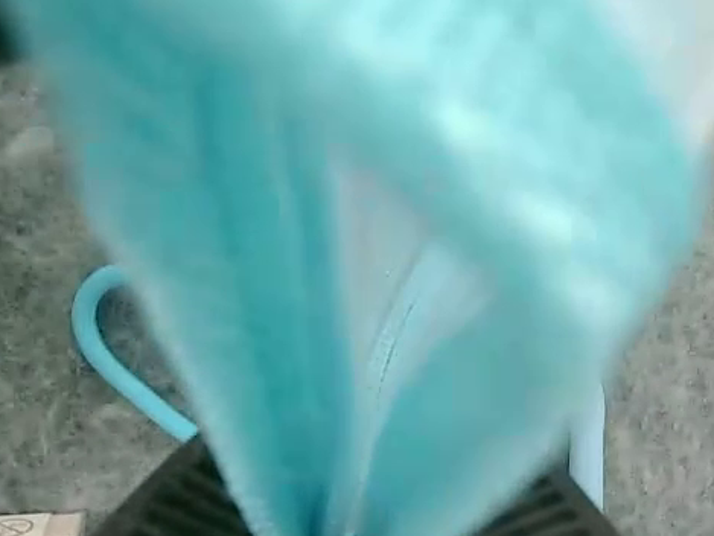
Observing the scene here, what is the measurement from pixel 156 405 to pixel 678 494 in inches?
6.92

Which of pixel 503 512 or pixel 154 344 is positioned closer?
pixel 503 512

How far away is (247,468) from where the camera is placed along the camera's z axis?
0.094m

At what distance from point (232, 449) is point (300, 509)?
13 mm

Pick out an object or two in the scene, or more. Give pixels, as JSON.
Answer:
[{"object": "pouch", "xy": [404, 204]}]

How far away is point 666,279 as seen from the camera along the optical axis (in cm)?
22.8

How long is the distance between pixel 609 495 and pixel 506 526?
6.19 inches

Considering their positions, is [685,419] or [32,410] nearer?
[32,410]

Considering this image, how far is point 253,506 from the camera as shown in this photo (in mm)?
93

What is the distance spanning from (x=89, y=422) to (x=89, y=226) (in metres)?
0.050

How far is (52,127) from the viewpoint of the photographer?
0.583 ft

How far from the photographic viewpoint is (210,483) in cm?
9.5

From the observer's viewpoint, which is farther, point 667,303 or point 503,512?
point 667,303

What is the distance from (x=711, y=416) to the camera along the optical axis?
9.25 inches

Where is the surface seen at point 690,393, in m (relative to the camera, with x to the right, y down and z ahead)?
(0.117, 0.044, 0.233)

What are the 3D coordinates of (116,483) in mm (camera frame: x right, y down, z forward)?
(-61, 55, 184)

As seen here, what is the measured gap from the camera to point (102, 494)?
18.3 centimetres

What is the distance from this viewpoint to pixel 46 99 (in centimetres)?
17.7
